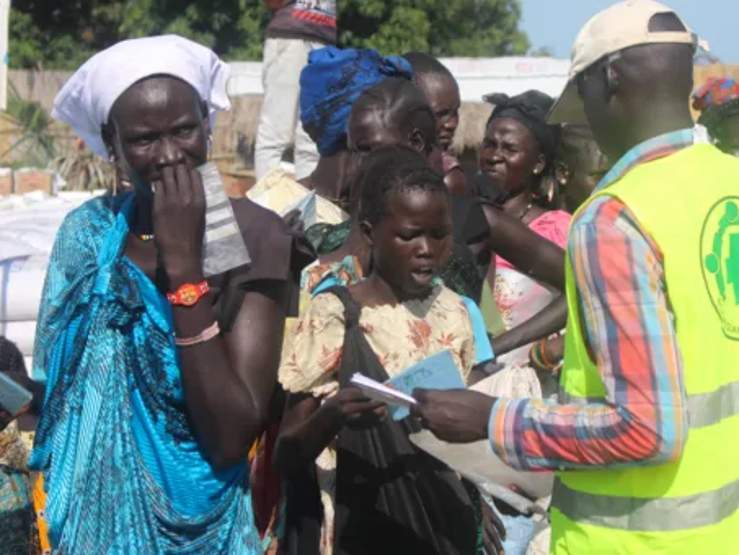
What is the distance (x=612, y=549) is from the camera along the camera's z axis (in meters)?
2.39

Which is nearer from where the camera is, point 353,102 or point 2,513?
point 2,513

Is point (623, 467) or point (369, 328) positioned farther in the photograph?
point (369, 328)

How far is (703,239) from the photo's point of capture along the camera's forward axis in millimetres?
2285

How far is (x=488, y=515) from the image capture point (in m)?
3.71

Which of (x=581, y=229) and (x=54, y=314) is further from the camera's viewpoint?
(x=54, y=314)

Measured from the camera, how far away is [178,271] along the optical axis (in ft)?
8.52

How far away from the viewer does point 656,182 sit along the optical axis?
7.62ft

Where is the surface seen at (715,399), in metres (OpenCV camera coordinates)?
(0.62, 0.22, 2.33)

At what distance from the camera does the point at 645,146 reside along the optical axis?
7.97 ft

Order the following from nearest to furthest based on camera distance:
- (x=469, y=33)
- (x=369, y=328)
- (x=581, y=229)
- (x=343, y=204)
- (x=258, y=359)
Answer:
(x=581, y=229) < (x=258, y=359) < (x=369, y=328) < (x=343, y=204) < (x=469, y=33)

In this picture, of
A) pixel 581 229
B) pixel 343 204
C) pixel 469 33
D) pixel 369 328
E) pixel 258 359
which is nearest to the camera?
pixel 581 229

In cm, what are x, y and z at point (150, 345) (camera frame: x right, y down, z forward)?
(-47, 14, 276)

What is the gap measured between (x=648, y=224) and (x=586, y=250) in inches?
4.6

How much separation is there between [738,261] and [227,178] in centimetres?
832

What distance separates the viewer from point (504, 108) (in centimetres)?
559

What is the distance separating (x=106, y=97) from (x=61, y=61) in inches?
1019

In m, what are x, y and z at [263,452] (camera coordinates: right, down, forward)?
(-0.32, 0.54, 3.97)

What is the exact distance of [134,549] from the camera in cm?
274

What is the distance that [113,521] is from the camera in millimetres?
2744

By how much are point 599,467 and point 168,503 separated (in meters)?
0.96

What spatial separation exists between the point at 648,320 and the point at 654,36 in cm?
55

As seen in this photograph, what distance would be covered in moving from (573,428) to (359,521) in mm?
1190
